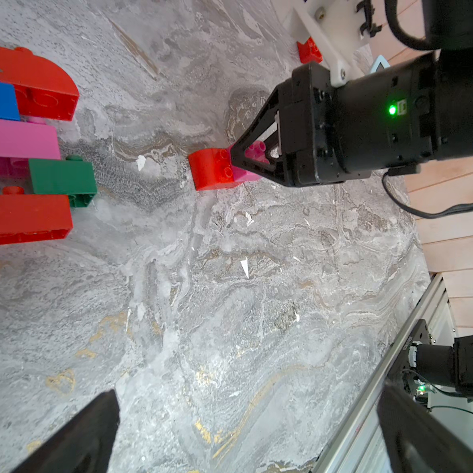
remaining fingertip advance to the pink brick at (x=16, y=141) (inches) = 4
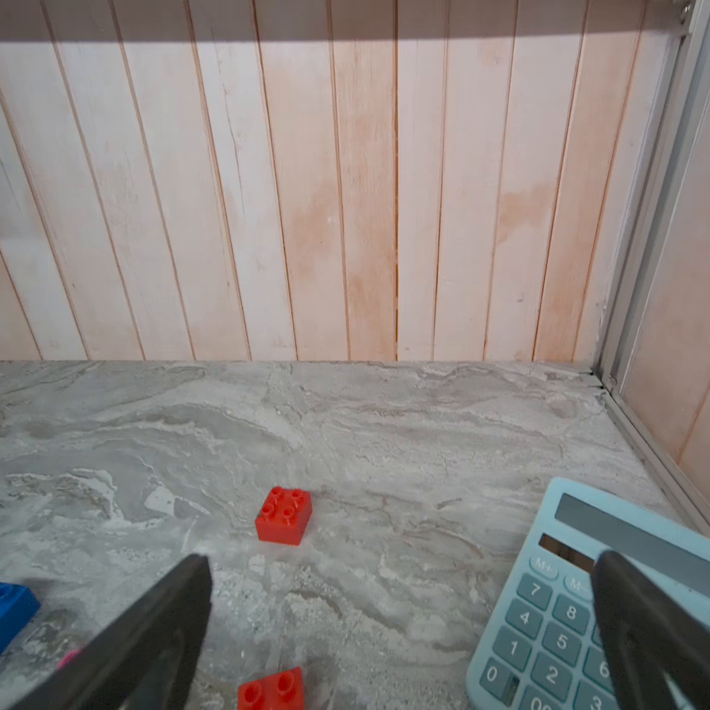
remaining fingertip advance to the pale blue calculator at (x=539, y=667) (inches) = 2
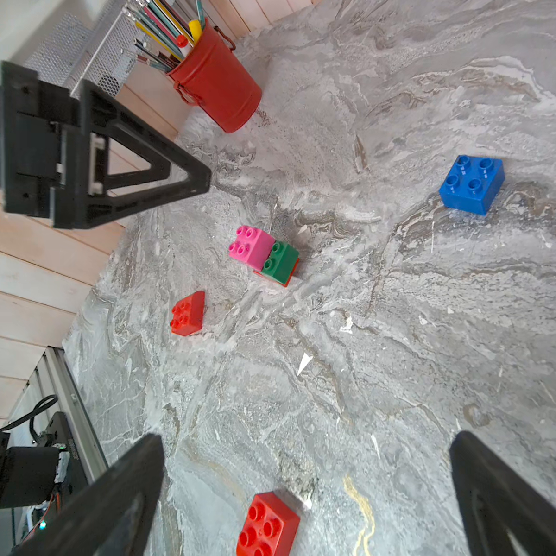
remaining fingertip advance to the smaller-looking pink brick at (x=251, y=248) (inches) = 8
